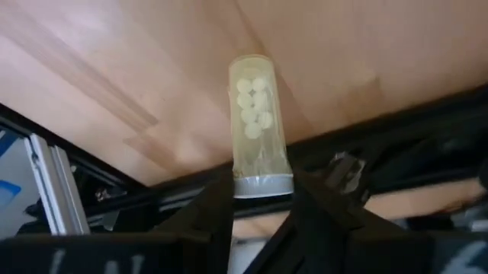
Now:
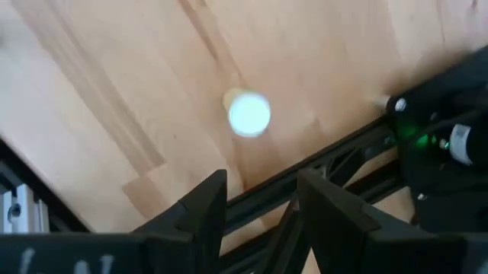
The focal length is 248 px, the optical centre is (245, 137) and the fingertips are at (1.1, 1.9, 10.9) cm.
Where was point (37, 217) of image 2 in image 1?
[57, 161]
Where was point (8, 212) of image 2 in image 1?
[32, 157]
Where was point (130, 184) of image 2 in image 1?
[132, 139]
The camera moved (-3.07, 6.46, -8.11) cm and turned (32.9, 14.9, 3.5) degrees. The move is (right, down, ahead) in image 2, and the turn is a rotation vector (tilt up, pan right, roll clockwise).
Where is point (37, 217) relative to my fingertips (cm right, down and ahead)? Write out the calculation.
Match in image 1: (57, 161)
Lens distortion: small
Without the rotation = (57, 161) rotated by (-32.9, -14.9, -3.5) degrees = (-174, 409)
Disparity in x = -174 − 37 = -211 px
Pixels from centre = -174 − 245 = -419 px
Depth = (focal length × move right − pixels from centre × move ahead) / disparity = (248 × (-3.07) − (-419) × (-8.11)) / (-211) = (-761.36 − 3398.09) / (-211) = -4159.45 / (-211) = 19.7 cm
Right of the camera ≈ -16.7 cm
Down from the camera ≈ 6.4 cm
From the fingertips = (right, down, depth) − fingertips = (-16.7, 6.4, 19.7) − (1.1, 1.9, 10.9) = (-17.8, 4.5, 8.8) cm
Between the fingers? no
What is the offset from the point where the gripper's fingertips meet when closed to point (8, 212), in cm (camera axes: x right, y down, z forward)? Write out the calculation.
Match in image 1: (32, 157)
Lens distortion: small
Without the rotation = (32, 157) rotated by (-32.9, -14.9, -3.5) degrees = (-233, 411)
Disparity in x = -233 − 8 = -241 px
Pixels from centre = -233 − 245 = -478 px
Depth = (focal length × move right − pixels from centre × move ahead) / disparity = (248 × (-3.07) − (-478) × (-8.11)) / (-241) = (-761.36 − 3876.58) / (-241) = -4637.94 / (-241) = 19.2 cm
Right of the camera ≈ -18.5 cm
Down from the camera ≈ 5.9 cm
From the fingertips = (right, down, depth) − fingertips = (-18.5, 5.9, 19.2) − (1.1, 1.9, 10.9) = (-19.6, 4.0, 8.3) cm
Between the fingers? no
